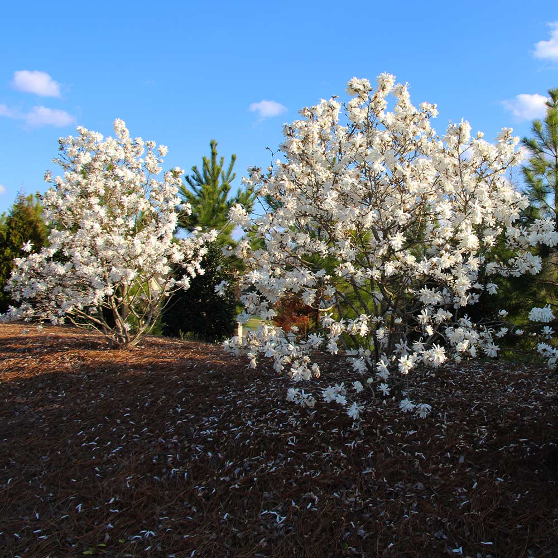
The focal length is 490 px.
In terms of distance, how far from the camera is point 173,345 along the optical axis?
8.23 m

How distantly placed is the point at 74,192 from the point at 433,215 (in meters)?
5.57

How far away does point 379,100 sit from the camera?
4.43 m

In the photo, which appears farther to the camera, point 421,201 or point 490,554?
point 421,201

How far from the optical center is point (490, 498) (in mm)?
3283

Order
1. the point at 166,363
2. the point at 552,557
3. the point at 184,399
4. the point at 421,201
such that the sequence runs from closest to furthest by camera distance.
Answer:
the point at 552,557
the point at 421,201
the point at 184,399
the point at 166,363

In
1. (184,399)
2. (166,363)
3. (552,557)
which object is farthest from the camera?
(166,363)

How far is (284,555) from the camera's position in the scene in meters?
2.92

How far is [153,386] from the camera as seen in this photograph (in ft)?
18.8

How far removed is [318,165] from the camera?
4512mm

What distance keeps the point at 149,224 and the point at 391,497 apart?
6.19 meters

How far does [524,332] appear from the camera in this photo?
6383 millimetres

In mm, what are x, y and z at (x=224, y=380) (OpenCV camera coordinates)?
(-643, 1191, 5695)

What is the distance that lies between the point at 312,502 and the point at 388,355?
1.71 metres

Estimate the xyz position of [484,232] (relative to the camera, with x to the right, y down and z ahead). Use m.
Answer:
(1.89, -0.43, 4.50)

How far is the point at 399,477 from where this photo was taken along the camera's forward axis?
353cm

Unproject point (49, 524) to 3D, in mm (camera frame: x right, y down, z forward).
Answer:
(-1603, 1712, 3400)

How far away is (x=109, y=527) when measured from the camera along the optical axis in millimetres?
3295

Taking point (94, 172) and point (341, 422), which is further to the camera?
point (94, 172)

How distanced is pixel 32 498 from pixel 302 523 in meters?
2.16

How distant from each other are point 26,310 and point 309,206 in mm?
5564

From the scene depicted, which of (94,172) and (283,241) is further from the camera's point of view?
(94,172)

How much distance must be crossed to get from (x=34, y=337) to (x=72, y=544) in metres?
6.78
